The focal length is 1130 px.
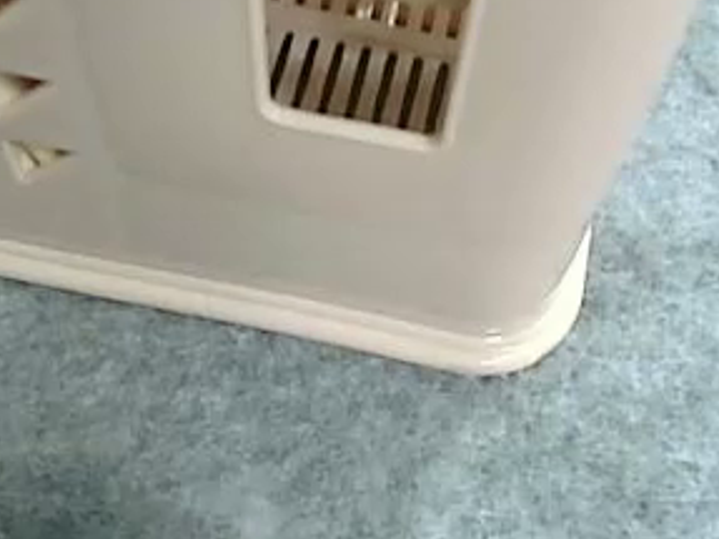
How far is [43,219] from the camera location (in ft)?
0.586

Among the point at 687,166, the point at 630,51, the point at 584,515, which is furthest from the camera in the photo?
the point at 687,166

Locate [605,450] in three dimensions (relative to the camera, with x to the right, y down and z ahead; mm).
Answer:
(40, 29, 181)

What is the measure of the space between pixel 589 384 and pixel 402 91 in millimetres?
58

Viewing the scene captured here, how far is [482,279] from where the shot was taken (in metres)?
0.167

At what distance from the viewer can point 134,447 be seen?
0.580ft

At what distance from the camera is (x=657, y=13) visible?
12.1 centimetres

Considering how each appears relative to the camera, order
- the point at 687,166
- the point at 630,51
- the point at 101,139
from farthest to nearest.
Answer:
the point at 687,166, the point at 101,139, the point at 630,51

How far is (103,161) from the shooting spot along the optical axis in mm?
159

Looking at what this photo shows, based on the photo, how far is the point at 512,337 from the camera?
0.185m

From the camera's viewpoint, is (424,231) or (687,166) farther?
(687,166)

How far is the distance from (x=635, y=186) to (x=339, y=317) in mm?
62

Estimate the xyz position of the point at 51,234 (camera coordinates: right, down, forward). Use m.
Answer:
(-0.050, -0.006, 0.182)

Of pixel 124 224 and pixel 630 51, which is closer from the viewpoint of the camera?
pixel 630 51

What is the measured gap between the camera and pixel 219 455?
0.177m

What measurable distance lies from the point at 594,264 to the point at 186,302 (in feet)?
0.234

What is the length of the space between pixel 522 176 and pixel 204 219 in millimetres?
50

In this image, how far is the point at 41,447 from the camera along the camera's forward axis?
176mm

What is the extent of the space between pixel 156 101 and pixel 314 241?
1.35 inches

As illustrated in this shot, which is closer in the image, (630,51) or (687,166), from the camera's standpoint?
(630,51)

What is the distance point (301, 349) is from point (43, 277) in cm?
4.5

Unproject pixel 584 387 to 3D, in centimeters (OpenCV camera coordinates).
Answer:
(3.7, 2.0, 18.7)

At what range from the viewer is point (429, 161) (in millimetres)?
143
